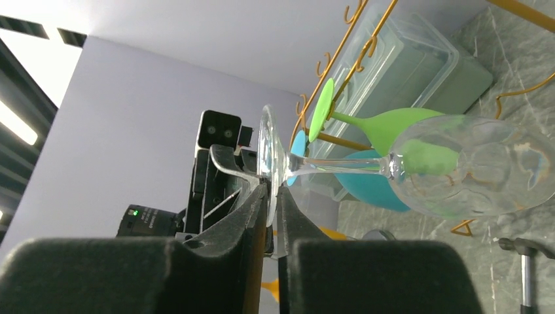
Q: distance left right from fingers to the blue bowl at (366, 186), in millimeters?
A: Right: 116 millimeters.
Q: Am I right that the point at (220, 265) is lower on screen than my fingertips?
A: Yes.
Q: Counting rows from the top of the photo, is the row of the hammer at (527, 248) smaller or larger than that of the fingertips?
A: Larger.
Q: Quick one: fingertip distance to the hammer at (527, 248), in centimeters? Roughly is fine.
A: 43 centimeters.
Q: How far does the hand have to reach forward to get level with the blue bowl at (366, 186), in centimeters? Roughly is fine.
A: 13 centimeters.
